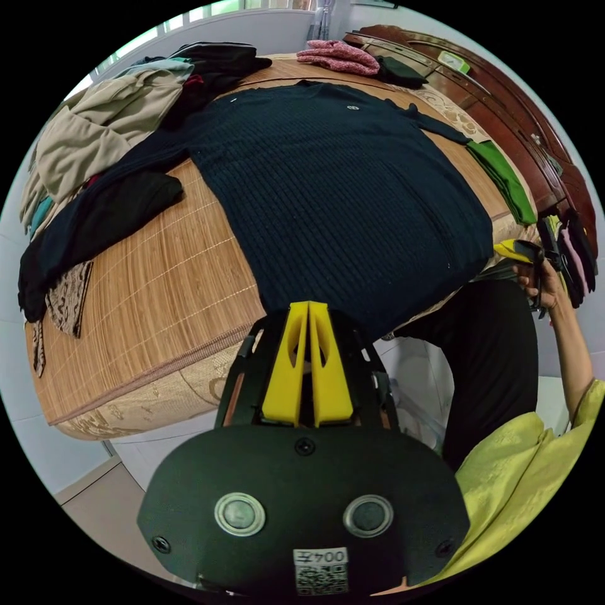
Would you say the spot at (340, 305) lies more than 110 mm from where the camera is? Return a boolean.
true

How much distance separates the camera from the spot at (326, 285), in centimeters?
Close to 22.4 cm.

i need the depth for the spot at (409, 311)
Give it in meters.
Maybe 0.244 m.

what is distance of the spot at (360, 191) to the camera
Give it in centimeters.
Estimated at 24.9 cm.

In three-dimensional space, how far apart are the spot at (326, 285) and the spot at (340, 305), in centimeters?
Estimated: 3.2 cm.

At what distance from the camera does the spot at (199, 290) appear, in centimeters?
Close to 22.1 cm.

